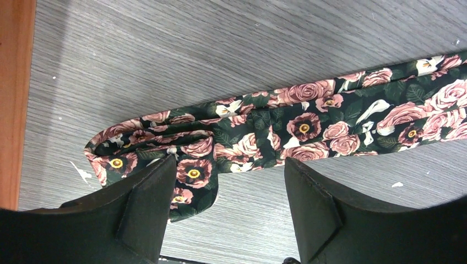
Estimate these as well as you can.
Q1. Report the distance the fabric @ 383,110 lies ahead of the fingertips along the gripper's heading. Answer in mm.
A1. 34 millimetres

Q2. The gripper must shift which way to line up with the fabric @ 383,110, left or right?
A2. right

